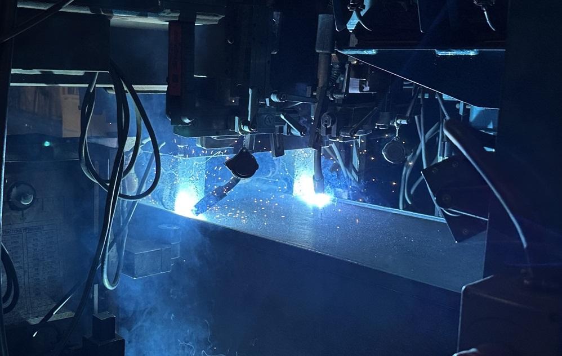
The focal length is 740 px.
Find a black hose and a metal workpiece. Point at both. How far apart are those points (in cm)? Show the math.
Black hose: pixel (485, 170), depth ≈ 197.0 cm
Metal workpiece: pixel (361, 235), depth ≈ 348.2 cm
Gap across the image ≈ 33.4 cm
Depth gap = 348.2 - 197.0 = 151.2 cm
Distance = √(gap across the image² + depth gap²) = √(33.4² + 151.2²) = 154.8 cm
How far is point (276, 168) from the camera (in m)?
4.649
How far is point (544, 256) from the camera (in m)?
1.921
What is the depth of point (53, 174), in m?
3.349
